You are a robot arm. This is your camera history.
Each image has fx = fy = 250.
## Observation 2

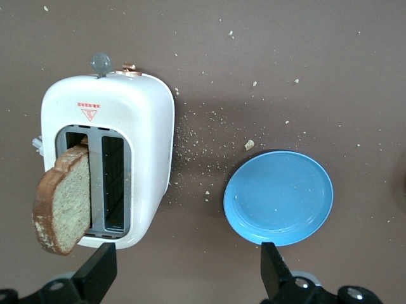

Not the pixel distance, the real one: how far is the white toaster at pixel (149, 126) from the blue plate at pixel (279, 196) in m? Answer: I get 0.298 m.
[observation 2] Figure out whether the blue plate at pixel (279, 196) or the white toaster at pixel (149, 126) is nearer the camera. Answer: That would be the white toaster.
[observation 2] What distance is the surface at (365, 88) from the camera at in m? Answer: 0.400 m, roughly.
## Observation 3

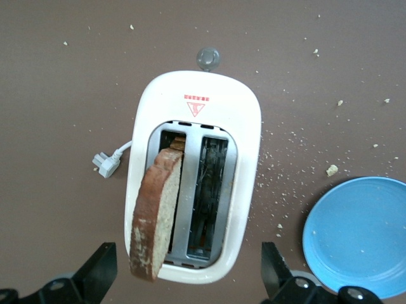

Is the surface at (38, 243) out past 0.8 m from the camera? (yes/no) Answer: No
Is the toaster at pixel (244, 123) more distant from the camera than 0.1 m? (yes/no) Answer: Yes
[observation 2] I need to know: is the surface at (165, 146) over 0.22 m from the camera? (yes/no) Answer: Yes
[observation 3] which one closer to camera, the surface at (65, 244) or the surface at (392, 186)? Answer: Closer: the surface at (392, 186)
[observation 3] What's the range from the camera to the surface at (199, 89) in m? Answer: It's roughly 0.230 m from the lens.
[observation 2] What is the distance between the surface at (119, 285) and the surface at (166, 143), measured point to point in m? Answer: Around 0.402 m, point to point.
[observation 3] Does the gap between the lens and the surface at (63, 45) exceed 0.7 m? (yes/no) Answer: No
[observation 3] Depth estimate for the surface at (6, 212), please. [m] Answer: The depth is 0.447 m.
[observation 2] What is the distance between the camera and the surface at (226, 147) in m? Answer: Close to 0.442 m.
